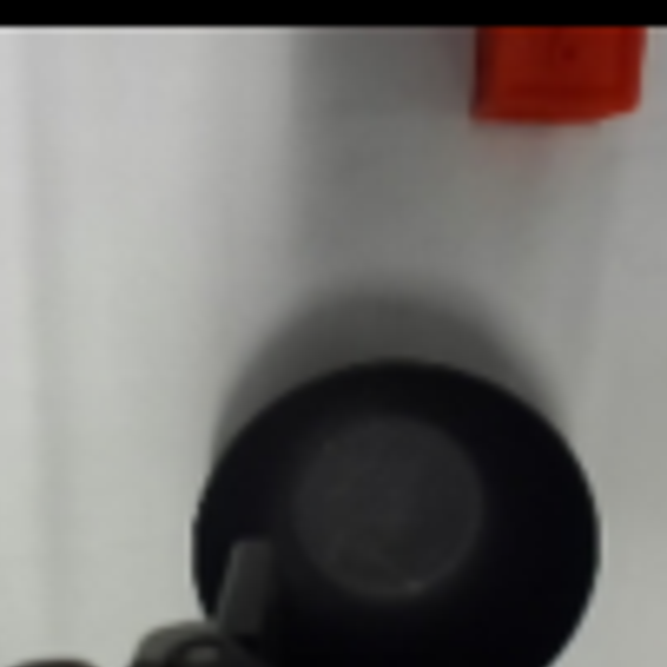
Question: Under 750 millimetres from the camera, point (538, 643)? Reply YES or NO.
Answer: YES

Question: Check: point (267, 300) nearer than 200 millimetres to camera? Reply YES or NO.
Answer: NO

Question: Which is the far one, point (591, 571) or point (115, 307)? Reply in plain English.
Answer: Point (115, 307), it's more distant.

